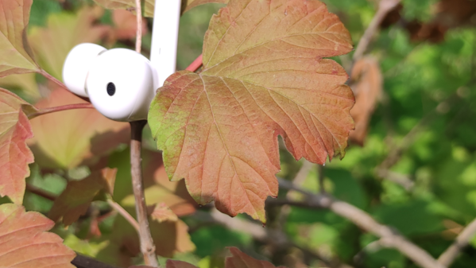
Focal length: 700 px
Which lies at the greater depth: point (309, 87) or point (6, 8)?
Point (6, 8), by depth.
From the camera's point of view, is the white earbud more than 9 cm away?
Yes
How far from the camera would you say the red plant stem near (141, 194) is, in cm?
14 cm or so.
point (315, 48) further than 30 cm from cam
No
